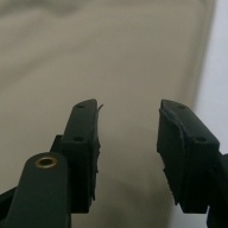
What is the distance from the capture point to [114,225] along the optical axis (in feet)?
0.38

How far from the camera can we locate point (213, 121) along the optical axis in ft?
0.50

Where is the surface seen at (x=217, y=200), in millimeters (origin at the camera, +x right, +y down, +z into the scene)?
(27, 22, 67)

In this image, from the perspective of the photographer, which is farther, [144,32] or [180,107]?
[144,32]

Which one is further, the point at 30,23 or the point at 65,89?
the point at 30,23

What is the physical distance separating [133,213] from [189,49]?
0.427ft

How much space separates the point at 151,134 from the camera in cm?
14.5

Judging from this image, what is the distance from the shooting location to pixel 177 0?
240mm

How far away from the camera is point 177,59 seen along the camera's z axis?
0.614ft

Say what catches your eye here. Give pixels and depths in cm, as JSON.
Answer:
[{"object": "cloth", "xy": [94, 48], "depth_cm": 19.7}]

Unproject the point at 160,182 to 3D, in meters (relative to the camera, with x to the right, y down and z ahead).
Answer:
(0.023, 0.034, 0.127)

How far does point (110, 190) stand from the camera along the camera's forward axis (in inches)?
4.91

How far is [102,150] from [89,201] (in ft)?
0.19

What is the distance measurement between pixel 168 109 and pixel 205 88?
0.284 feet

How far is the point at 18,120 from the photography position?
15.4cm

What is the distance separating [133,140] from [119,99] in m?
0.03

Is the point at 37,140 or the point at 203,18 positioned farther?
the point at 203,18

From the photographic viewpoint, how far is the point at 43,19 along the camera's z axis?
0.731 ft
